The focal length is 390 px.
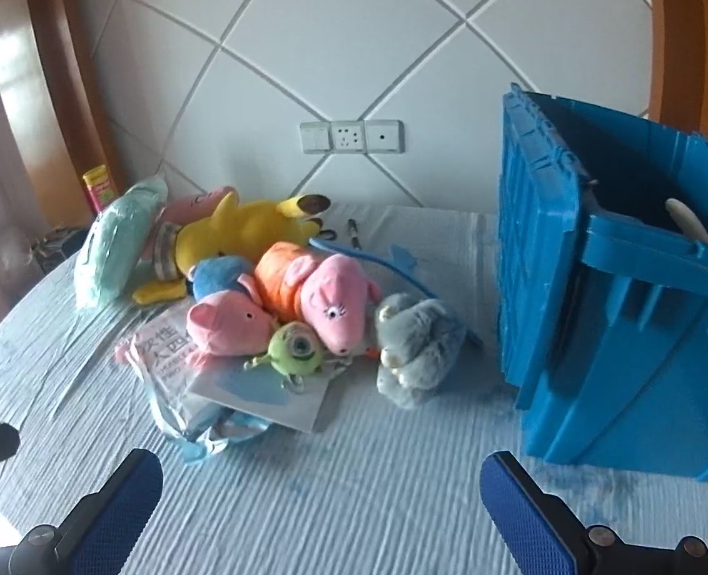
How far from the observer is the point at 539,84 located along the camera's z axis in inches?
28.35

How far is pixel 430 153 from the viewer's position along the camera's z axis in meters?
0.898

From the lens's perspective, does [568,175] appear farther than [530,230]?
No

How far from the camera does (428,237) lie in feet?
2.449

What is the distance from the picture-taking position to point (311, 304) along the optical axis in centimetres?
45.8

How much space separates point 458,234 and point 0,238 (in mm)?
1888

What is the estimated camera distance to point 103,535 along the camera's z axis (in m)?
0.061

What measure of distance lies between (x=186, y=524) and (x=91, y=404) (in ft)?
0.897

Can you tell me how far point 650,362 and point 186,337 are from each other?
0.562 metres

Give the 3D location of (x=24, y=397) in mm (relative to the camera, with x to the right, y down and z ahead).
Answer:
(-583, 173, 474)

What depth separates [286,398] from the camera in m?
0.440

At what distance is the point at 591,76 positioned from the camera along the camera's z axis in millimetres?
660

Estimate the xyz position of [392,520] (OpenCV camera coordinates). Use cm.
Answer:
(4.2, 22.5, 32.4)

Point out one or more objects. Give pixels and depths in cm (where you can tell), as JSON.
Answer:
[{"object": "blue crate", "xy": [656, 327]}, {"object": "bagged mint plush", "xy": [115, 245], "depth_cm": 54.6}, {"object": "small green one-eyed toy", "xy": [293, 349], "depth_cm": 44.1}, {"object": "light blue cloth", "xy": [331, 539], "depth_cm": 31.2}, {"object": "grey plush", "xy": [412, 345], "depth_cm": 37.1}, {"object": "yellow plush", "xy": [243, 227], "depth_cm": 60.3}]

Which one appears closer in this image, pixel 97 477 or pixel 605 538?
pixel 605 538

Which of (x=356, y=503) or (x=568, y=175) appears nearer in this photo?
(x=568, y=175)

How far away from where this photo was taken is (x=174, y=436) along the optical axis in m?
0.398

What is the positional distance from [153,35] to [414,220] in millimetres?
896
